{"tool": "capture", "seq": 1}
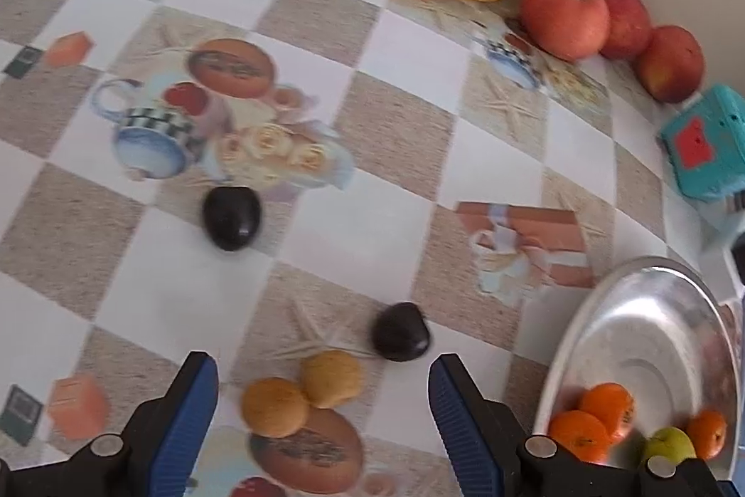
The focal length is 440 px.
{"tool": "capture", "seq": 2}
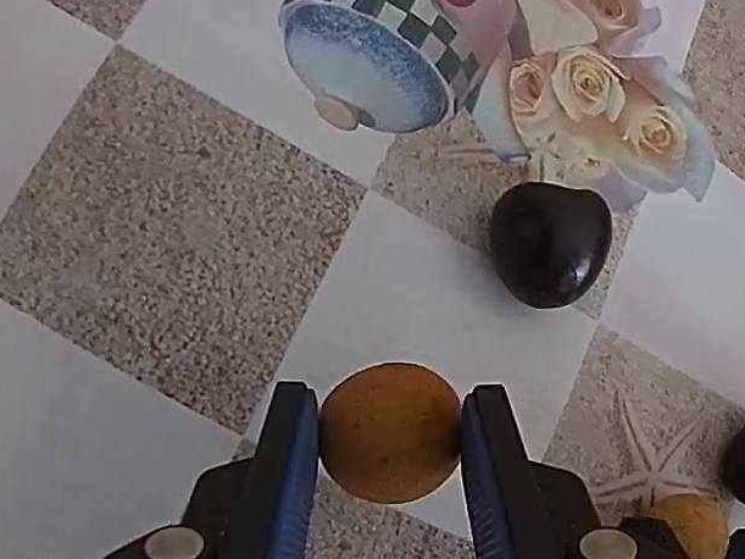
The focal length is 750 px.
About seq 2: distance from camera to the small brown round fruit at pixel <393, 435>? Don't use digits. one hundred twenty-three millimetres
